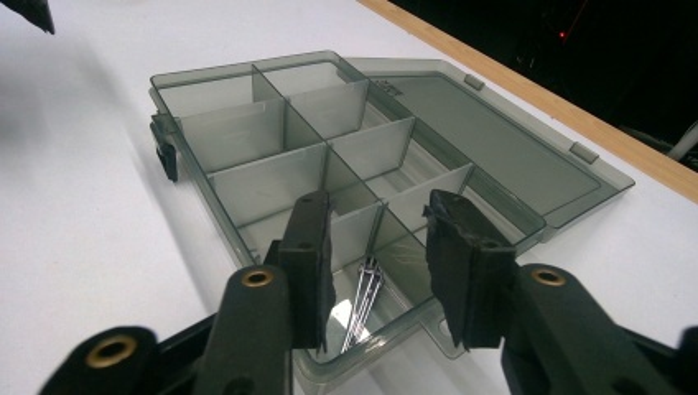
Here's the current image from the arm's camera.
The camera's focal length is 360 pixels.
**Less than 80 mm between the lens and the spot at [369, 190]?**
No.

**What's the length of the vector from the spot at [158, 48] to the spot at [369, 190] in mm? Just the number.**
270

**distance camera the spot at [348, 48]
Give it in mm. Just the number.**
380

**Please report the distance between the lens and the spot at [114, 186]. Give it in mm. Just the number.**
203

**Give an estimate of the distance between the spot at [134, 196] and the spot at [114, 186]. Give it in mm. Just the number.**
15

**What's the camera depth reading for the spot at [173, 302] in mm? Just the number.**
161

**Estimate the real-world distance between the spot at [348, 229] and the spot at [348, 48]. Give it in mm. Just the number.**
279

